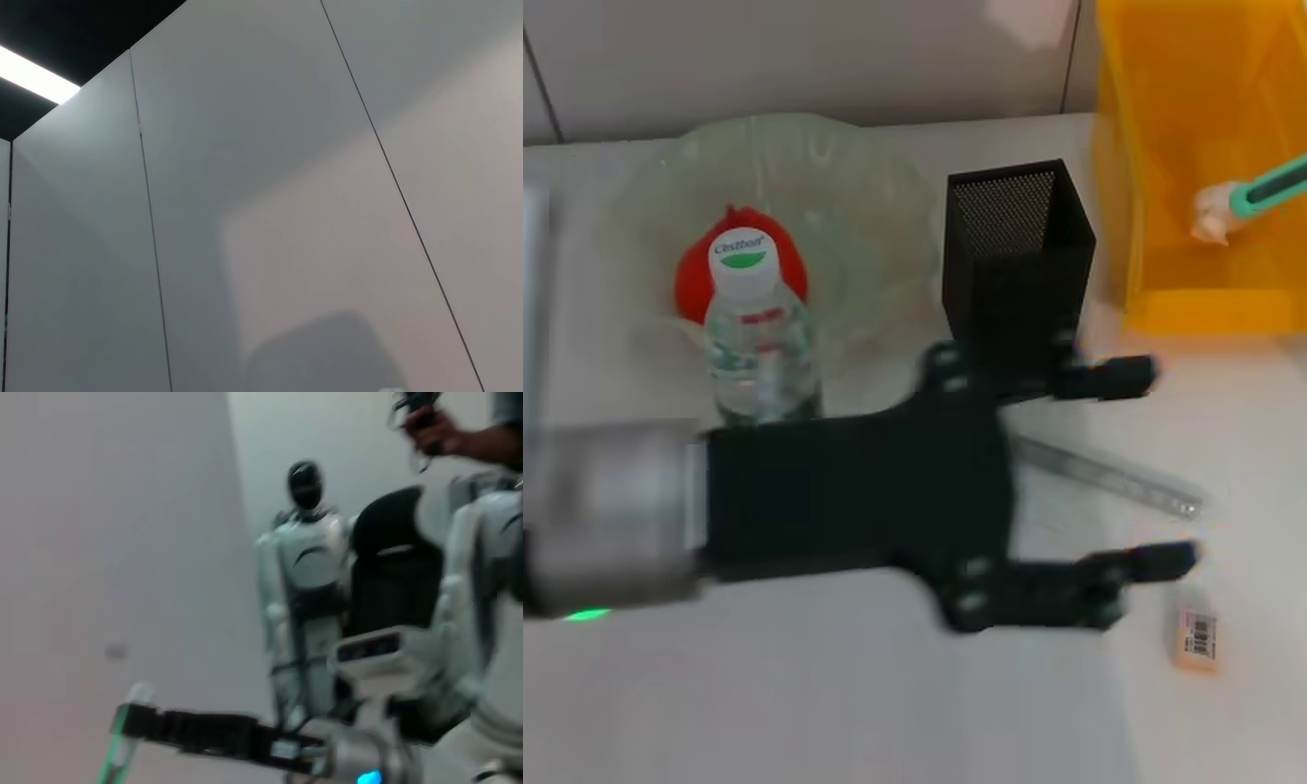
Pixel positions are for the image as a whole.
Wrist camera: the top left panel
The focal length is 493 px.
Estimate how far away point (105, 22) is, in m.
3.356
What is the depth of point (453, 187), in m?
0.556
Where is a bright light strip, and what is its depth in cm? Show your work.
Pixel: (33, 75)
Endpoints: (28, 90), (40, 66)
Apparent size = sqrt((40 - 28)^2 + (90 - 66)^2) = 27 px
Actual size: about 15.2 cm
Depth = focal length * actual size / apparent size = 493 * 15.2 / 27 = 277.5 cm
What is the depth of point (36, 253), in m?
0.968
